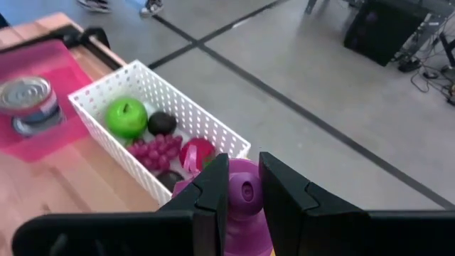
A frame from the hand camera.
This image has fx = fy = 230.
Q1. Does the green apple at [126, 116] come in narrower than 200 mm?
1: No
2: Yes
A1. 2

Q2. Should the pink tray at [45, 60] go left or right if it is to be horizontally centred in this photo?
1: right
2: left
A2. 1

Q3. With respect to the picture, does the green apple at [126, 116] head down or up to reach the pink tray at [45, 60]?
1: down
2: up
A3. 2

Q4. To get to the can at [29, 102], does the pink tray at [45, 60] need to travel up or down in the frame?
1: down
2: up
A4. 1

